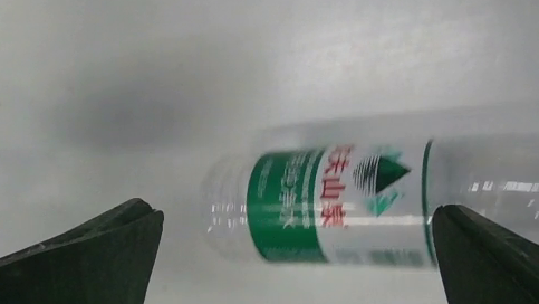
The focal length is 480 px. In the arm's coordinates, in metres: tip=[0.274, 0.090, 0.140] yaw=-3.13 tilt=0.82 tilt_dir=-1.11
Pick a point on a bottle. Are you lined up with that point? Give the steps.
Bottle: pixel (335, 203)
Going straight down, the gripper lands at: (375, 160)
Gap right in the picture ~ -0.015 m
Gap up in the picture ~ -0.021 m
Picture right, in the arm's axes = (cos(yaw), sin(yaw)) = (cos(-3.13), sin(-3.13)) = (-1.000, -0.012)
Picture up, in the arm's axes = (-sin(yaw), cos(yaw)) = (0.012, -1.000)
Move = gap right * picture right + gap up * picture up = -0.015 * (-1.000, -0.012) + (-0.021) * (0.012, -1.000) = (0.015, 0.021) m
Target = tip + move = (0.274, 0.090) + (0.015, 0.021) = (0.289, 0.111) m
Length of the move = sqrt(0.015**2 + 0.021**2) = 0.026 m
Lined up (within 0.02 m)? 0.026 >= 0.02, so no
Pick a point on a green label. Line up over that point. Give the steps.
Green label: pixel (281, 182)
Going straight down, the gripper lands at: (375, 160)
Gap right in the picture ~ -0.045 m
Gap up in the picture ~ -0.014 m
Picture right, in the arm's axes = (cos(yaw), sin(yaw)) = (cos(-3.13), sin(-3.13)) = (-1.000, -0.012)
Picture up, in the arm's axes = (-sin(yaw), cos(yaw)) = (0.012, -1.000)
Move = gap right * picture right + gap up * picture up = -0.045 * (-1.000, -0.012) + (-0.014) * (0.012, -1.000) = (0.045, 0.015) m
Target = tip + move = (0.274, 0.090) + (0.045, 0.015) = (0.319, 0.105) m
Length of the move = sqrt(0.045**2 + 0.015**2) = 0.047 m
Lined up already (within 0.02 m)? 0.047 >= 0.02, so no
